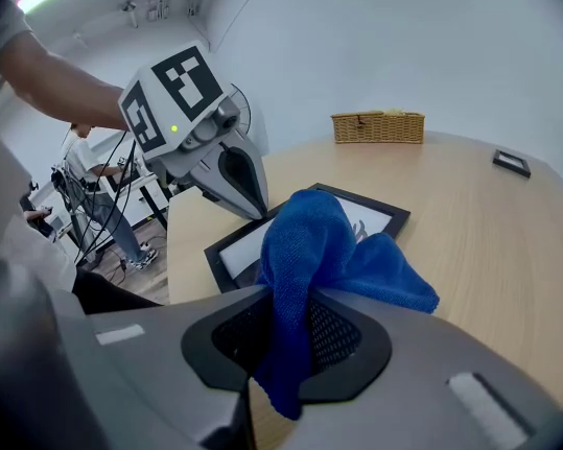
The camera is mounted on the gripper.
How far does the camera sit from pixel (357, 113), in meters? 0.400 m
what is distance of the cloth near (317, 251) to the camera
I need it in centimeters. 10.5 cm
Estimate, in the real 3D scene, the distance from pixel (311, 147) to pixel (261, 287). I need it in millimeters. 534 mm
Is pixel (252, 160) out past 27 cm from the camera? No
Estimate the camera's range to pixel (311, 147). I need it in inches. 20.3 in
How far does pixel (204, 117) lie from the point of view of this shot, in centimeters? 11.0 cm
